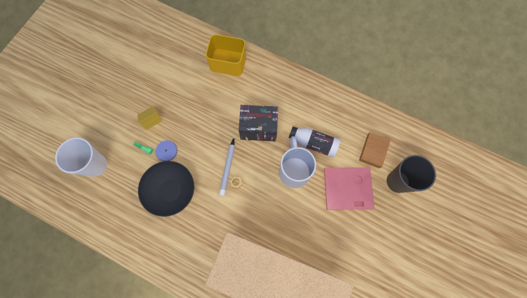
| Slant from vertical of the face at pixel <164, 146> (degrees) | 89 |
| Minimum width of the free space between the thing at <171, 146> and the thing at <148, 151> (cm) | 0.5 |
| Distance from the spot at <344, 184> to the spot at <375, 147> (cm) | 11.5 |
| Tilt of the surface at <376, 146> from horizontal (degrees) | 0 |
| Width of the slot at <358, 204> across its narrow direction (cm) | 1.2 |
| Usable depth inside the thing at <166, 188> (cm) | 3.4 |
